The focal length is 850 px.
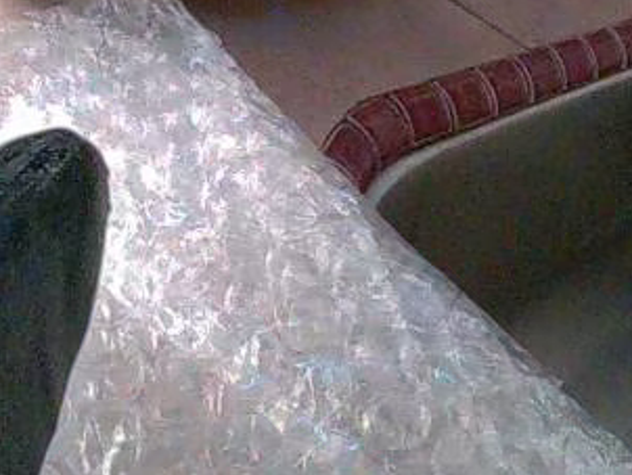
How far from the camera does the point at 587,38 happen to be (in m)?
0.310

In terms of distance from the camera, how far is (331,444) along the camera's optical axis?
0.124 meters

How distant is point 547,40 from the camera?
30.4cm

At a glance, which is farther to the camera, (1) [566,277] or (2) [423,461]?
(1) [566,277]

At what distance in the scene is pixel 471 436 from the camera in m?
0.122

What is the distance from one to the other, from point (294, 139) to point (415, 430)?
0.065 metres

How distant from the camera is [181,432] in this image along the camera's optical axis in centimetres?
12.5

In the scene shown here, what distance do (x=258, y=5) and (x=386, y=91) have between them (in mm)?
62

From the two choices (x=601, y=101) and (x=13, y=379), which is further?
(x=601, y=101)

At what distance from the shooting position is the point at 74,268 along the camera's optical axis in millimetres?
88

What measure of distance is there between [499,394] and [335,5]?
0.680 ft

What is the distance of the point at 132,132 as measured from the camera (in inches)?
6.50

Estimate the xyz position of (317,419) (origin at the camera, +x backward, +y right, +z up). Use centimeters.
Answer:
(-12.7, 0.0, -2.6)

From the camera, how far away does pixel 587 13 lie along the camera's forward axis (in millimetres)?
326

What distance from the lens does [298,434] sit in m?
0.125

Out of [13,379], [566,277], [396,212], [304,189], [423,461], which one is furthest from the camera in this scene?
[566,277]

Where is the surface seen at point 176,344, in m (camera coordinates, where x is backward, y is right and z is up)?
(-0.136, -0.022, -0.017)

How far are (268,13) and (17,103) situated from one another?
140 mm

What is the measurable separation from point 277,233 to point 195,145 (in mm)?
28

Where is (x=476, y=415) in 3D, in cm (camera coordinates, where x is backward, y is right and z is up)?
(-12.2, 2.3, -2.5)

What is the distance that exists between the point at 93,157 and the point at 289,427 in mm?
53

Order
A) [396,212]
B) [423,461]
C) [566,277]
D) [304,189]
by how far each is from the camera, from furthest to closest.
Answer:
[566,277], [396,212], [304,189], [423,461]

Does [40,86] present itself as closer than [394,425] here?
No
